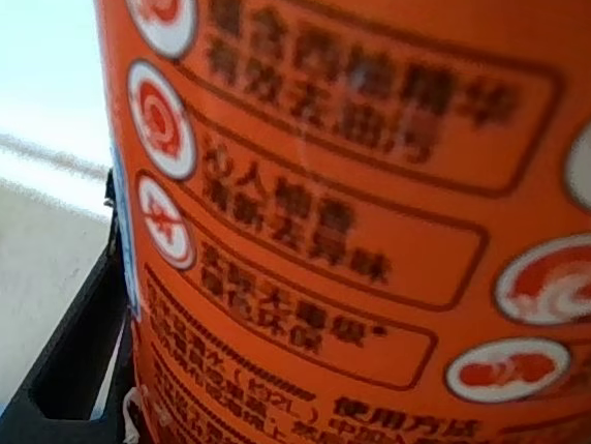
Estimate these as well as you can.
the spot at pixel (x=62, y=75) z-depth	42.0 centimeters
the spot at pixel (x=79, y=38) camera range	39.3 centimeters
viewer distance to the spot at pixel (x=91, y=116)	44.1 centimeters
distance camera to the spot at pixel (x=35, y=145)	47.8 centimeters
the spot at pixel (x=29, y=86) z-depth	43.4 centimeters
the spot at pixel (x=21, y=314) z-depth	44.2 centimeters
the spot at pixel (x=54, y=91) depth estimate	43.4 centimeters
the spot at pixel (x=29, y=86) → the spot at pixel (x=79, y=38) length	6.6 centimeters
